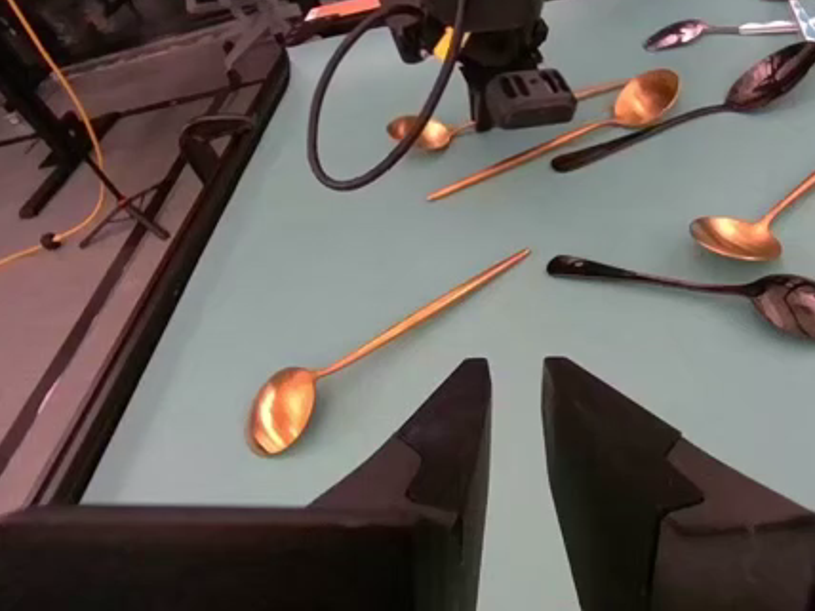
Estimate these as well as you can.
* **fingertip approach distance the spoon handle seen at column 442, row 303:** 257 mm
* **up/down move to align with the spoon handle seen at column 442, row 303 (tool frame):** 92 mm down
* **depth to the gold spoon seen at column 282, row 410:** 349 mm
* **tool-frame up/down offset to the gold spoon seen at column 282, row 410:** 136 mm down
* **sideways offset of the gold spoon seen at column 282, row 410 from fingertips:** 109 mm to the left
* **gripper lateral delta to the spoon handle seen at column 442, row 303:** 19 mm to the left
